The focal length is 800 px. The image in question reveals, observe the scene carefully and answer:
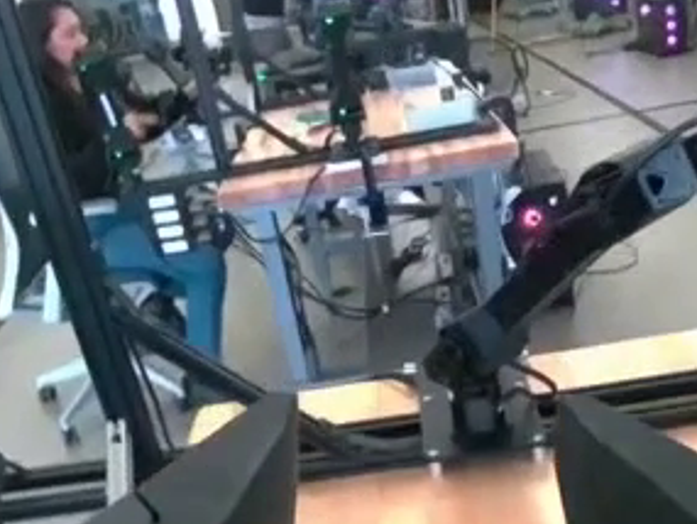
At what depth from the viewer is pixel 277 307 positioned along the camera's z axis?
2187 mm

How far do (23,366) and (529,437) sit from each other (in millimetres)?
3011

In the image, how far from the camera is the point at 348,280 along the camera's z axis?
3065mm

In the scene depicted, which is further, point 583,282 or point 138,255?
point 583,282

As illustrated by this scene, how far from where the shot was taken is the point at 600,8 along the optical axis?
5883mm

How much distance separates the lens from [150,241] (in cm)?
229.3

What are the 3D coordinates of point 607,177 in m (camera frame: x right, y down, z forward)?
(0.187, -0.061, 0.571)

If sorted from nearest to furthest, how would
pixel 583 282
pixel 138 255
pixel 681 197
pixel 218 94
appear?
1. pixel 681 197
2. pixel 218 94
3. pixel 138 255
4. pixel 583 282

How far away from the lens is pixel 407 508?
77.2 centimetres

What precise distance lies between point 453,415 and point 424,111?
153.5cm

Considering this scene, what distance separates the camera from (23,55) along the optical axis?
70.9cm

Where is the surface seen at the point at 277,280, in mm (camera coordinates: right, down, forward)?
(-191, 51, 2153)

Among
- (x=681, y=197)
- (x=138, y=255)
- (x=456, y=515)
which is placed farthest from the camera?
(x=138, y=255)

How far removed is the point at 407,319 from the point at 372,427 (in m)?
1.746

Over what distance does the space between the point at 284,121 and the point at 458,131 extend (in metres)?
0.631

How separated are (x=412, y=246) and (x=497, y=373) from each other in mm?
2146

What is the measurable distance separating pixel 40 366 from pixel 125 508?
11.575ft

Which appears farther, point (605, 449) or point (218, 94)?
point (218, 94)

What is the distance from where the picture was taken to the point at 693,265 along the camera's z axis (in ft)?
10.130

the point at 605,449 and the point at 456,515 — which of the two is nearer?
the point at 605,449

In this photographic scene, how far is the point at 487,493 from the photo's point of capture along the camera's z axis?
2.523ft

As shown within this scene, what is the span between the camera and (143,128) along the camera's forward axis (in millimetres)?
2453

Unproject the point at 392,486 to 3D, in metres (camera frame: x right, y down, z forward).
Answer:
(0.046, 0.231, 0.811)
